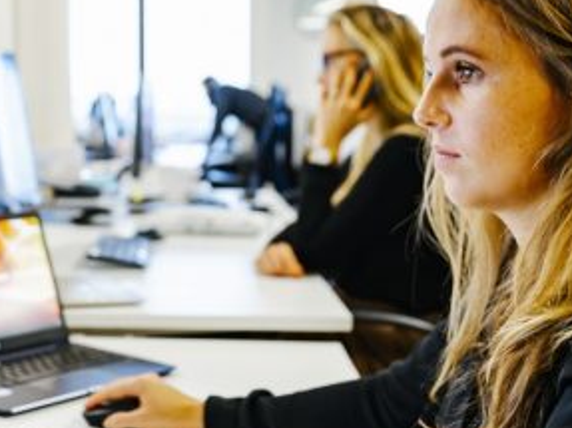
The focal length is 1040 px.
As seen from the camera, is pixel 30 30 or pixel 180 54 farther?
pixel 180 54

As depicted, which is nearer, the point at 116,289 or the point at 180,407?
the point at 180,407

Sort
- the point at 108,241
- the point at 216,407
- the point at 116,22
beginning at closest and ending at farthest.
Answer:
the point at 216,407 < the point at 108,241 < the point at 116,22

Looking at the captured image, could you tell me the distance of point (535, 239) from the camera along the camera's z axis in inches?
36.1

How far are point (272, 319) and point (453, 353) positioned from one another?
682mm

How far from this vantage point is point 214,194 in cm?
396

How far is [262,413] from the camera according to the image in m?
1.15

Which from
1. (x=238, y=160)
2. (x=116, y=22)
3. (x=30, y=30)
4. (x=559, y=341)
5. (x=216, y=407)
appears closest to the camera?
(x=559, y=341)

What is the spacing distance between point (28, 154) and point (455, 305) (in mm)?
1687

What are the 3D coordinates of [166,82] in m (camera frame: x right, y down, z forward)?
(-1.11, -1.21, 9.52)

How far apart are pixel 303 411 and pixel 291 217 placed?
2181mm

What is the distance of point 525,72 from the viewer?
88 centimetres

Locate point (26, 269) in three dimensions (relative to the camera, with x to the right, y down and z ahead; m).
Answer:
(-0.37, 0.08, 1.47)

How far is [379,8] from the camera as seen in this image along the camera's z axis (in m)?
2.46

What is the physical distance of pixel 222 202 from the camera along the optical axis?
3685 millimetres

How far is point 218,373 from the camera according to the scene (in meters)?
1.42

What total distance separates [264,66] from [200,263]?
7.25 metres

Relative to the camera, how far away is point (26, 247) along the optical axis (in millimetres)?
1488

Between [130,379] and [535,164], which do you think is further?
[130,379]

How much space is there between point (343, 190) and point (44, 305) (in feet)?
3.74

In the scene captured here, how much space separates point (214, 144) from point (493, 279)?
5.11m

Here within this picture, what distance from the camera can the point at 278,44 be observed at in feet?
30.7

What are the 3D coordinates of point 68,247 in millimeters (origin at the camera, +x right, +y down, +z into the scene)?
(-505, 79, 2375)
